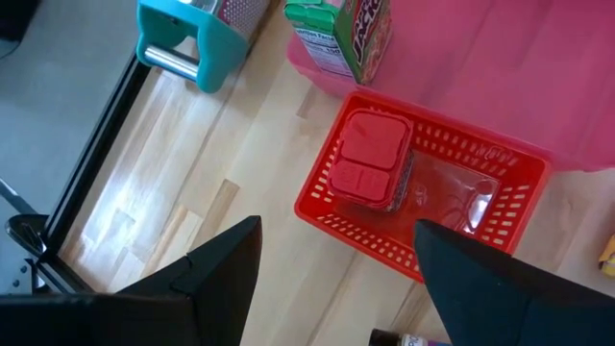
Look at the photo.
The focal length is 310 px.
Measure how far the red box located at <370, 159> and the red basket located at <500, 159> are from each other. I need it in centimetres. -> Straight line: 9.9cm.
is the surface at <336, 211> nearer to camera compared to the red box located at <370, 159>
Return a boolean. -> False
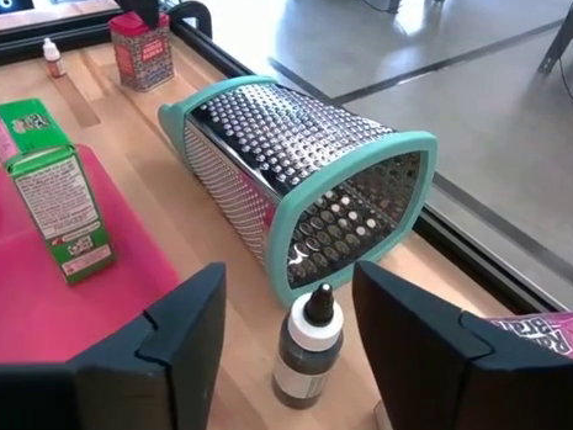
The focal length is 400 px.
Measure how far the surface at <359, 181> and the small bottle located at <307, 352> are from each other. I need it in centimetres. -> Straight line: 19.0cm.
is the small bottle located at <307, 352> nearer to camera compared to the surface at <147, 272>
Return a boolean. -> True
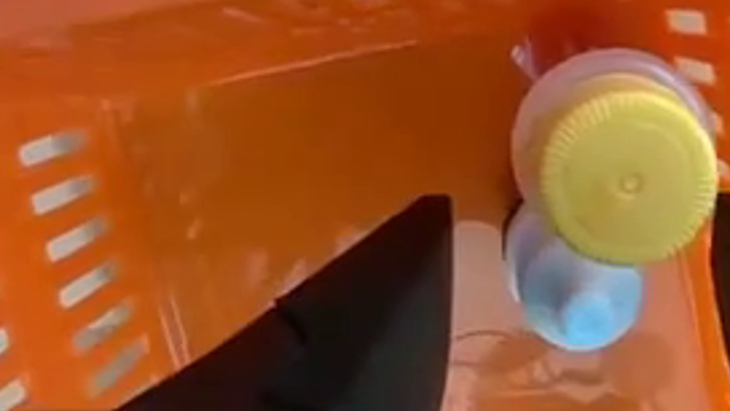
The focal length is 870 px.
Measure how far the orange basket located at <68, 208> and the surface at <640, 181> are from each other. I need it in centimetres. -> Straight line: 9.5cm.
is the orange basket located at <68, 208> nearer to camera compared to the small yellow-capped bottle located at <618, 170>
Return a boolean. -> False
